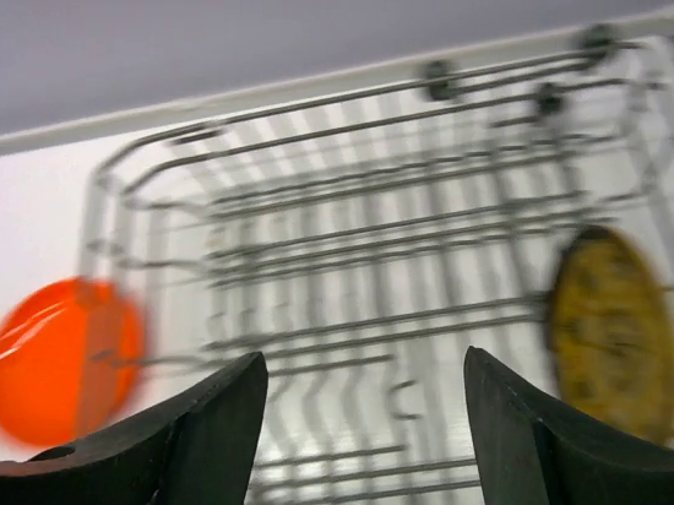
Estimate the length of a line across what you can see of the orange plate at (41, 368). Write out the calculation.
Real size ≈ 14.7 cm
Opposite edges: (0, 425), (125, 299)
Size in pixels = √((125 − 0)² + (425 − 299)²) = 177 px
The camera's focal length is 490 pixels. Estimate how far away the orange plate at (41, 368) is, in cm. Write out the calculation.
Distance = focal length × real size / size in pixels = 490 × 14.7 / 177 = 40.7 cm
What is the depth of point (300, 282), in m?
0.418
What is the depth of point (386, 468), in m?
0.355
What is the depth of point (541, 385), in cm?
35.9
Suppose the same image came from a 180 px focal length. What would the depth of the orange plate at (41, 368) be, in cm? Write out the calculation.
Distance = focal length × real size / size in pixels = 180 × 14.7 / 177 = 14.9 cm
